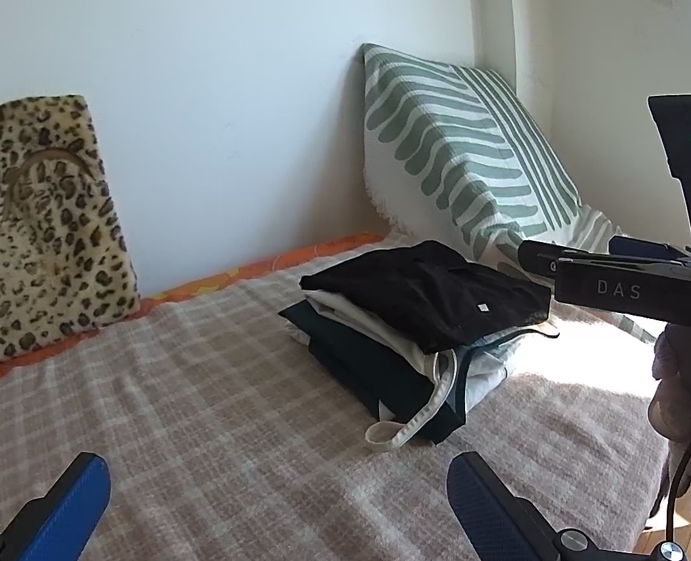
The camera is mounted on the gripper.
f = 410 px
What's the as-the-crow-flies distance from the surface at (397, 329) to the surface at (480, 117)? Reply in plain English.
Just about 0.721 metres.
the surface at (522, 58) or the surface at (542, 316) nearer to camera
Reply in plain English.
The surface at (542, 316) is closer to the camera.
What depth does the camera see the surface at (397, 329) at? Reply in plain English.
I'd say 0.361 metres.
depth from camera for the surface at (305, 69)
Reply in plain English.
0.730 metres.
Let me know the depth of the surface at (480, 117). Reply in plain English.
Its depth is about 0.867 metres.
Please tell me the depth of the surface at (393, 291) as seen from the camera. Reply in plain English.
0.398 metres from the camera.
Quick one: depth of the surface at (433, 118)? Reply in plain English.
Around 0.757 metres.
